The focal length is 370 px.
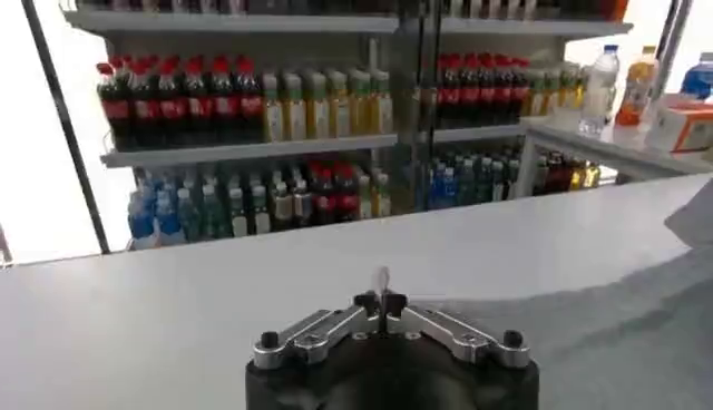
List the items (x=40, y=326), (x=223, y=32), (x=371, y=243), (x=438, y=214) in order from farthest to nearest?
1. (x=223, y=32)
2. (x=438, y=214)
3. (x=371, y=243)
4. (x=40, y=326)

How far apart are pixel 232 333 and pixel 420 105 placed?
0.978m

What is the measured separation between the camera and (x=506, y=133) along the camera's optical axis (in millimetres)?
1348

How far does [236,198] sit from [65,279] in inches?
31.94

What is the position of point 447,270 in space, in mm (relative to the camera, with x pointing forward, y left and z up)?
(379, -95, -66)

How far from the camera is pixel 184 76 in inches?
41.19

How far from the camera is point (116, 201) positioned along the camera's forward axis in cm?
149.1

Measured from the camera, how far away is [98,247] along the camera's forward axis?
5.680ft

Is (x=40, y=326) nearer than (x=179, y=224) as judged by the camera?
Yes

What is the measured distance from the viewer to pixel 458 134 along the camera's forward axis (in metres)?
1.322

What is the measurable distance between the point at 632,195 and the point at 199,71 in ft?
3.509

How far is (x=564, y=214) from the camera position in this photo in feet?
1.650

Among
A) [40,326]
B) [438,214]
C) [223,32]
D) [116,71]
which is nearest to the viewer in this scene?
[40,326]

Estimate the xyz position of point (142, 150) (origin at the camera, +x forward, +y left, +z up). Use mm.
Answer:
(1024, 597, 154)

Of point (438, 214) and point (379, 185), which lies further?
point (379, 185)

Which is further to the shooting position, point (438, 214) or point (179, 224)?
point (179, 224)

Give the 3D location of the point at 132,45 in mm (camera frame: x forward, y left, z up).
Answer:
(1220, 746, 537)

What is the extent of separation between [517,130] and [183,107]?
3.695 ft

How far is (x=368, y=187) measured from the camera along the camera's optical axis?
4.228ft

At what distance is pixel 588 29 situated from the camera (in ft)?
4.447

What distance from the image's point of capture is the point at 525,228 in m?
0.462

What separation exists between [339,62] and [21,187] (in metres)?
1.433

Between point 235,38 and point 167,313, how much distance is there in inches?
48.31
